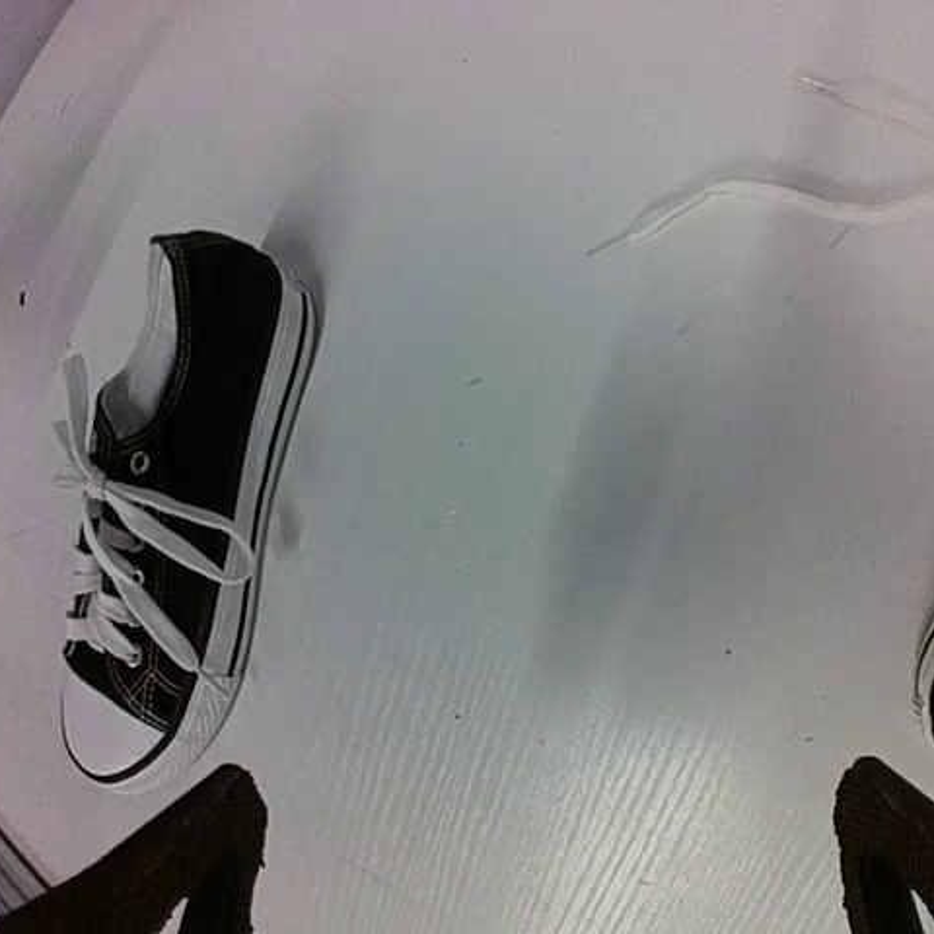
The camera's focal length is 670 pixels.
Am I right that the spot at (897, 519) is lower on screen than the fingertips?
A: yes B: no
B
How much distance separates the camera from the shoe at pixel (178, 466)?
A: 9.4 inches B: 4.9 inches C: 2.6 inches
A
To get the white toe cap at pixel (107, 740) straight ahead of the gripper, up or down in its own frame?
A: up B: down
B
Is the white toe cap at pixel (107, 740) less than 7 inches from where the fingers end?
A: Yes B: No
B
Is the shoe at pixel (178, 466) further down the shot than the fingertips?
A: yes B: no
B
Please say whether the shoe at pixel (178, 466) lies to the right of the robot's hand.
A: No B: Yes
A
